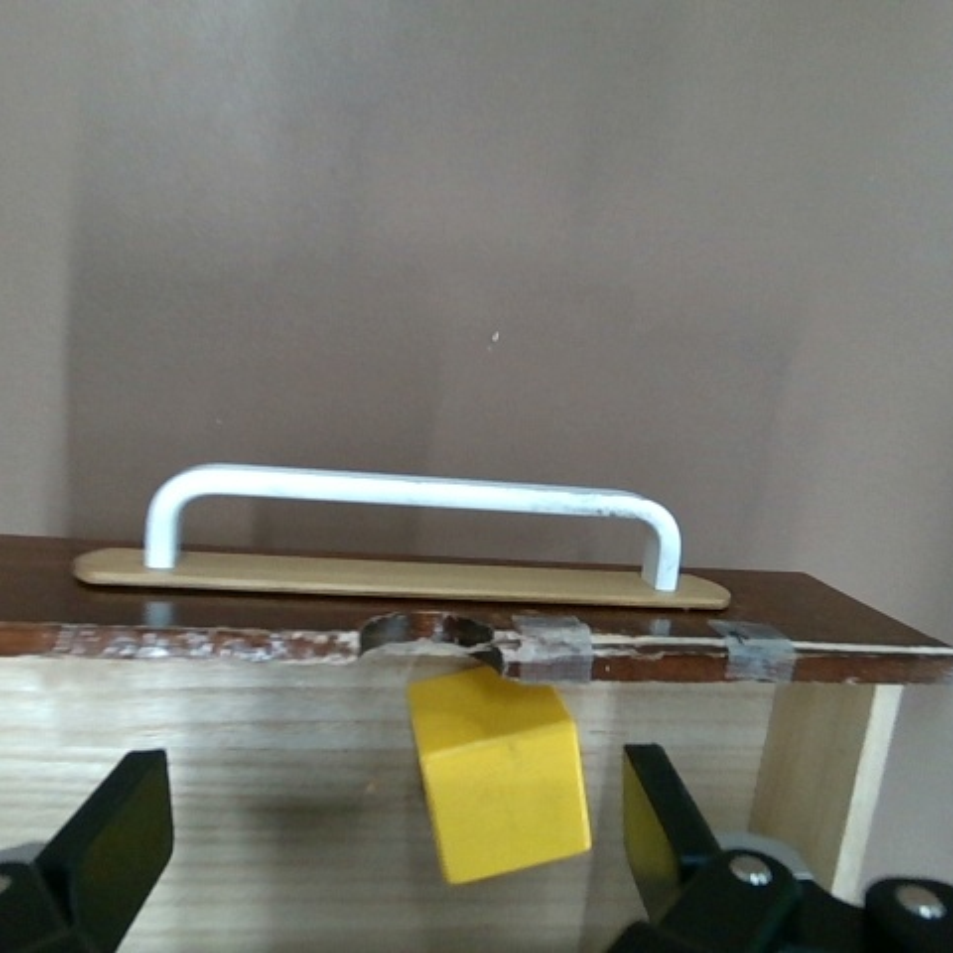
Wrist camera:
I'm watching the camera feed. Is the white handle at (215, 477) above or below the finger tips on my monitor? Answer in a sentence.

The white handle at (215, 477) appears above the finger tips in the photo.

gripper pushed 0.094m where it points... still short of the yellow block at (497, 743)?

No.

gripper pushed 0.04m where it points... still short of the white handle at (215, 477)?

Yes.

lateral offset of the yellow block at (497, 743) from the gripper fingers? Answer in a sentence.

The side-to-side move that centers the gripper on the yellow block at (497, 743) is 0.026m right.

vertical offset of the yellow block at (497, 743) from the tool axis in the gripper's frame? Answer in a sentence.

For the arm to point straight at the yellow block at (497, 743), its up/down shift in the gripper's own frame is 0.026m down.

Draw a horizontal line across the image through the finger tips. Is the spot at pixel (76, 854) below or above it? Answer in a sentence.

The spot at pixel (76, 854) appears below the finger tips in the image.

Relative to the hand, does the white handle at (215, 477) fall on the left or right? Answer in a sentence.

In this image, the white handle at (215, 477) sits on the gripper's left.

